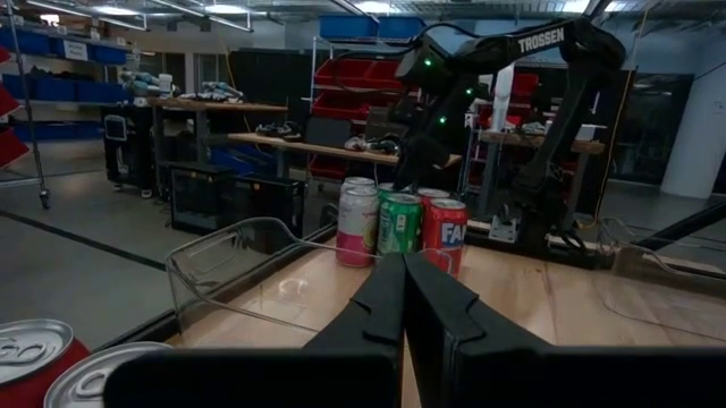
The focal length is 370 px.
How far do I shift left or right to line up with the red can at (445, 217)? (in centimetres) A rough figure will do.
right 10 cm

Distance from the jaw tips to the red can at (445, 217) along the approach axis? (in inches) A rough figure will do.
16 in

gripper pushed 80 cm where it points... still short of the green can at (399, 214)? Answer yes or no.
no

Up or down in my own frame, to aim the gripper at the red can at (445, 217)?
down

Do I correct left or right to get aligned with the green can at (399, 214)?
right

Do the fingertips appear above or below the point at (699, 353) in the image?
above

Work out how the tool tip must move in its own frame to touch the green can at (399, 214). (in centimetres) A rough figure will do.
right 4 cm, down 14 cm, forward 41 cm

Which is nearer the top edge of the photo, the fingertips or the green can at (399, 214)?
the green can at (399, 214)

